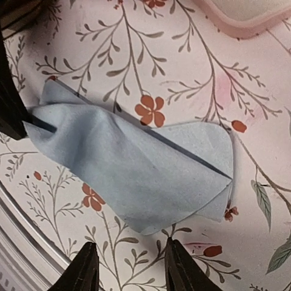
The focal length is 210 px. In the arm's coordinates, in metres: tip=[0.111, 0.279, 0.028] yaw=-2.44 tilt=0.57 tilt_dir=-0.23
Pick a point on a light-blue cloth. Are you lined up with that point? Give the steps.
Light-blue cloth: pixel (140, 157)
Spot straight below the gripper: (144, 233)
Gap right in the picture ≈ 0.000 m
Gap up in the picture ≈ 0.045 m
Picture right, in the arm's axes = (cos(yaw), sin(yaw)) = (cos(-2.44), sin(-2.44)) = (-0.764, -0.645)
Picture up, in the arm's axes = (-sin(yaw), cos(yaw)) = (0.645, -0.764)
Move = gap right · picture right + gap up · picture up = 0.000 · (-0.764, -0.645) + 0.045 · (0.645, -0.764) = (0.029, -0.034) m
New position = tip + move = (0.111, 0.279) + (0.029, -0.034) = (0.140, 0.245) m
Distance to move = √(0.029² + (-0.034)²) = 0.045 m
Lined up (within 0.02 m)? 0.045 ≥ 0.02, so no
